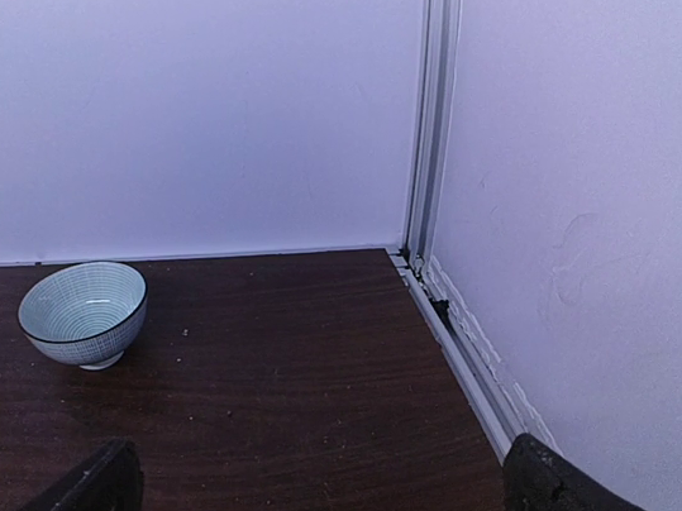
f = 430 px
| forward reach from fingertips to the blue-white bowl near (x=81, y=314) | 8.6 inches. |
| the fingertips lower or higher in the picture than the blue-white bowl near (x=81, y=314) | Lower. |
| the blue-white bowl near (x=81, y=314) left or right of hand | Left. |
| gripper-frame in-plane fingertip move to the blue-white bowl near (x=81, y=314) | Left: 8.1 inches / down: 4.3 inches. |
